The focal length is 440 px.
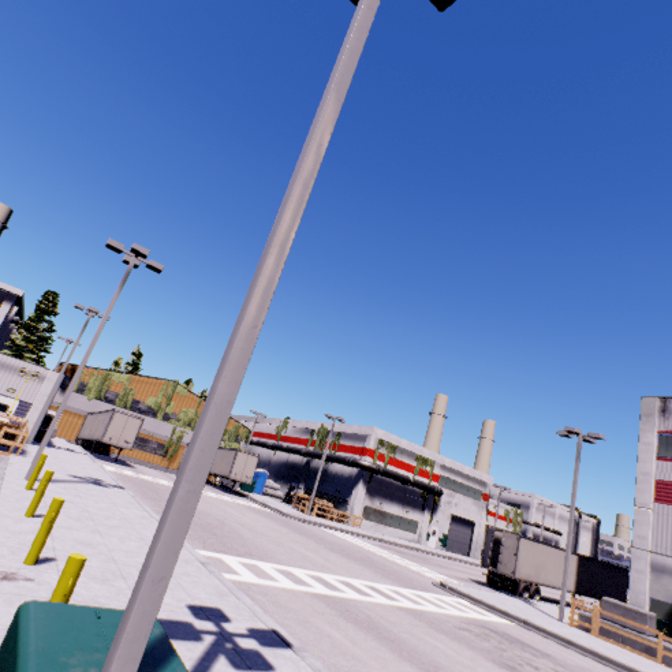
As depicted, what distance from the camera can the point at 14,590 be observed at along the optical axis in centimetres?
665

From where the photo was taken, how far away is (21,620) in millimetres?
3657

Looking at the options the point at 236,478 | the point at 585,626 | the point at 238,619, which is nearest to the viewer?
the point at 238,619

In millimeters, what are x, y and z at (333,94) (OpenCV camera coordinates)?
(-29, -2472, 4550)

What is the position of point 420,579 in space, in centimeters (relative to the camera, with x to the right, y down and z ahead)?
(457, 1342, 2381)

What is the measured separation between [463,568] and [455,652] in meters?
31.4

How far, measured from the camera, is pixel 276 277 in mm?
3902

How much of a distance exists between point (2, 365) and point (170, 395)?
2627 cm

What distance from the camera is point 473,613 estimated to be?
18502mm

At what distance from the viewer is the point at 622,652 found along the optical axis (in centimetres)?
1879

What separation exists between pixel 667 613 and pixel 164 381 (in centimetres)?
5087

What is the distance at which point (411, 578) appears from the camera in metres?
23.4

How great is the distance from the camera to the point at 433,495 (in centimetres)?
5353

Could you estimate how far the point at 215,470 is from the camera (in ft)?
147

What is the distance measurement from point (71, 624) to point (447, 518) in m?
58.4

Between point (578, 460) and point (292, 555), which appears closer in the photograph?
point (292, 555)

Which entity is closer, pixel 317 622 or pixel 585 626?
pixel 317 622

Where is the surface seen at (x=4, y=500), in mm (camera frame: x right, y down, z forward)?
(-9276, 4631, 11950)

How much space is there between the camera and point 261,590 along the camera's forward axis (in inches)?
472

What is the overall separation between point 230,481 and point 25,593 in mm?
46072

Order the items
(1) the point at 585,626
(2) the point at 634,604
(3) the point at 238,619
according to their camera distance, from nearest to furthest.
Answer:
(3) the point at 238,619, (1) the point at 585,626, (2) the point at 634,604

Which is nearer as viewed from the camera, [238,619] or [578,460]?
[238,619]

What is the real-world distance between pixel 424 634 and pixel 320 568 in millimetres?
6210
